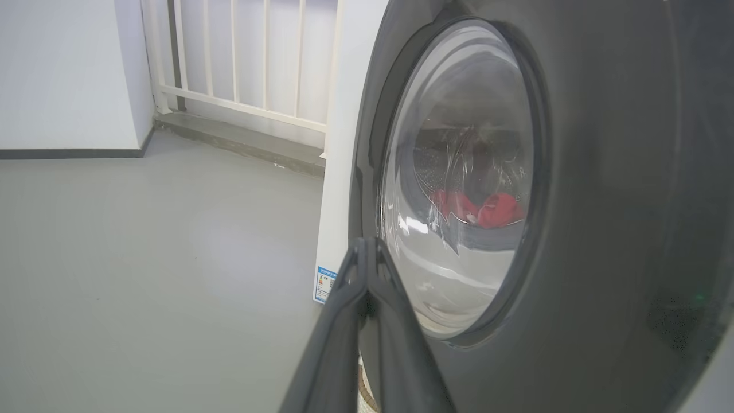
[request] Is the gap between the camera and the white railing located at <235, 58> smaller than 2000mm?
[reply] yes
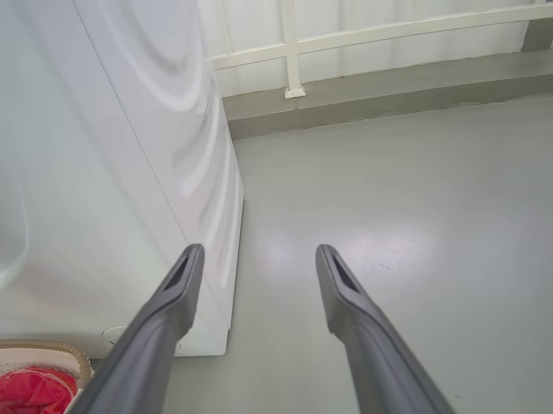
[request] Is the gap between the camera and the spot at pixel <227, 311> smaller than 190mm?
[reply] no
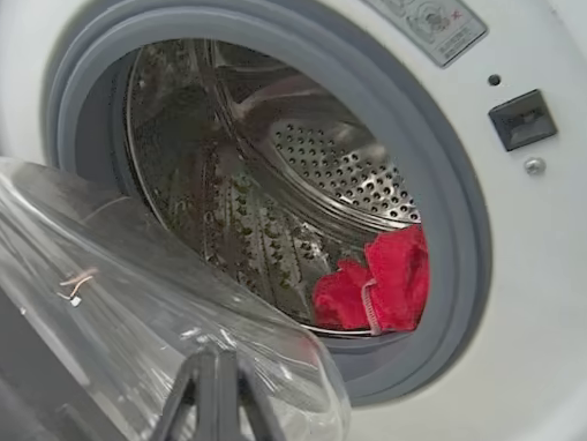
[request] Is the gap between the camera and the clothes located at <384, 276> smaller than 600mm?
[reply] yes
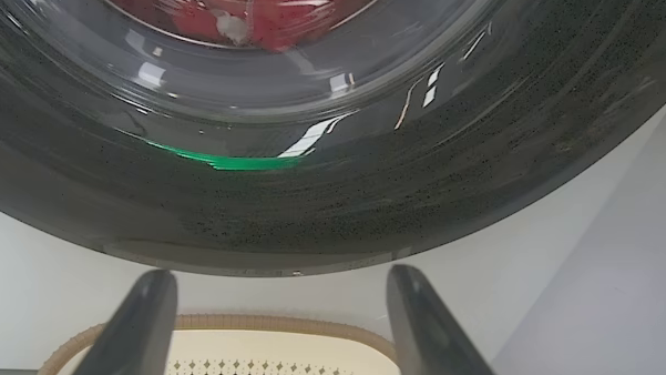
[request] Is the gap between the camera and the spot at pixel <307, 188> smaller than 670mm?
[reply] yes
